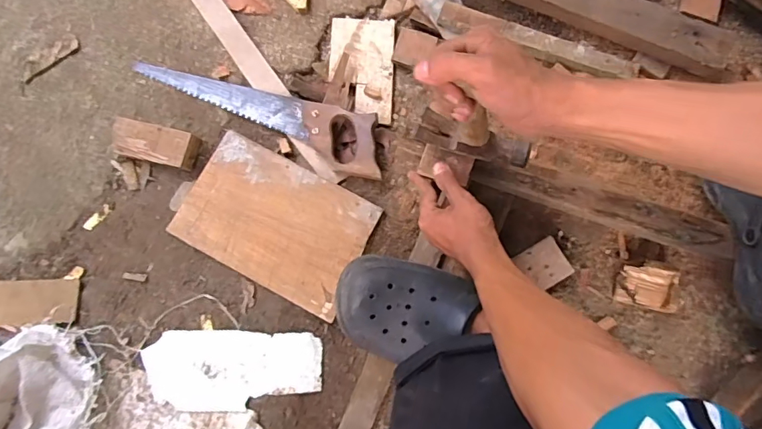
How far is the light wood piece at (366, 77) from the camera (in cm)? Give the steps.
Opposite edges: (386, 19), (383, 124)
Actual span ≈ 16.7 cm
Apparent span = sqrt((386 - 383)^2 + (124 - 19)^2) = 105 px
Focal length ≈ 490 px
Distance = focal length * actual span / apparent span = 490 * 16.7 / 105 = 77.9 cm
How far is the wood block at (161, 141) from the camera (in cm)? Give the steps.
Opposite edges: (111, 135), (198, 154)
Actual span ≈ 13.2 cm
Apparent span = sqrt((198 - 111)^2 + (154 - 135)^2) = 89 px
Distance = focal length * actual span / apparent span = 490 * 13.2 / 89 = 72.7 cm
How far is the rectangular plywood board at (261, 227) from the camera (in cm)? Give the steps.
Opposite edges: (203, 168), (362, 254)
Actual span ≈ 26.1 cm
Apparent span = sqrt((362 - 203)^2 + (254 - 168)^2) = 181 px
Distance = focal length * actual span / apparent span = 490 * 26.1 / 181 = 70.7 cm
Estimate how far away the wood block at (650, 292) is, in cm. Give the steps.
Opposite edges: (614, 289), (678, 289)
Actual span ≈ 8.7 cm
Apparent span = 678 - 614 = 64 px
Distance = focal length * actual span / apparent span = 490 * 8.7 / 64 = 66.6 cm
